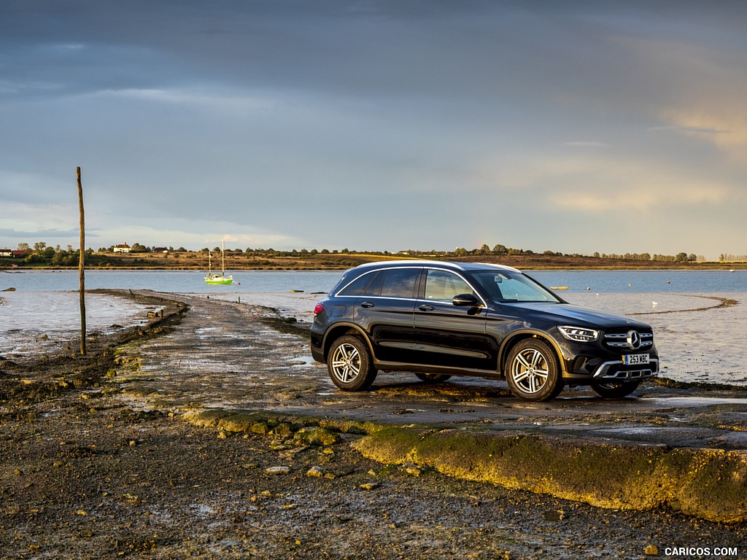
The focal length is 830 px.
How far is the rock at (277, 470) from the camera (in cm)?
741.4
